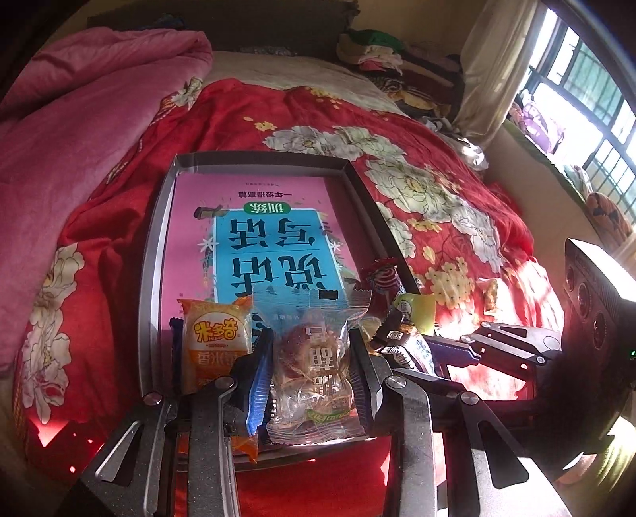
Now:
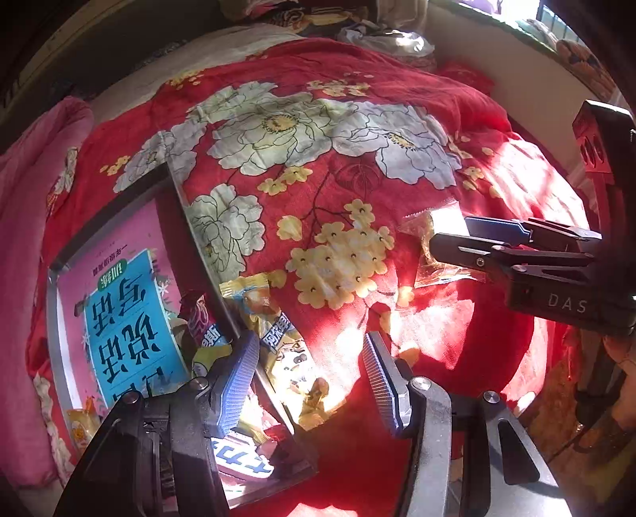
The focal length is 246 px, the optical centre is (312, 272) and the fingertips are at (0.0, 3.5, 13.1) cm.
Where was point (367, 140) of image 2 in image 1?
[467, 227]
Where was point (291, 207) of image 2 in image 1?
[431, 243]
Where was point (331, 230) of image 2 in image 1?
[450, 267]
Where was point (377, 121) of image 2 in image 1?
[472, 217]
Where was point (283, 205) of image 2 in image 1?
[426, 240]
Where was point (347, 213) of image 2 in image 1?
[457, 262]
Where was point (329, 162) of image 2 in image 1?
[449, 228]
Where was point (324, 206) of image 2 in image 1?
[447, 252]
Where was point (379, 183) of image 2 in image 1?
[471, 254]
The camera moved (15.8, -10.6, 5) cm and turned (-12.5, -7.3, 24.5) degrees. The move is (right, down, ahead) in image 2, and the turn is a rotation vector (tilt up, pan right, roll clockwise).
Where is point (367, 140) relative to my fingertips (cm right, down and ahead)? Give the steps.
Match in image 1: (467, 227)
Lens distortion: too large to triangulate
Estimated depth ≈ 20.9 cm
Right of the camera ≈ 5.2 cm
Down from the camera ≈ -12.7 cm
Offset = (right, down, depth) − fingertips = (5.2, -12.7, 20.9) − (0.0, 3.5, 13.1) = (5.2, -16.2, 7.8) cm
Between the fingers? no
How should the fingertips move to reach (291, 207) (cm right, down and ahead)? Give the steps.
Match in image 1: (431, 243)
Lens distortion: too large to triangulate
Estimated depth ≈ 19.5 cm
Right of the camera ≈ -1.7 cm
Down from the camera ≈ -5.3 cm
Offset = (right, down, depth) − fingertips = (-1.7, -5.3, 19.5) − (0.0, 3.5, 13.1) = (-1.7, -8.8, 6.4) cm
Between the fingers? no
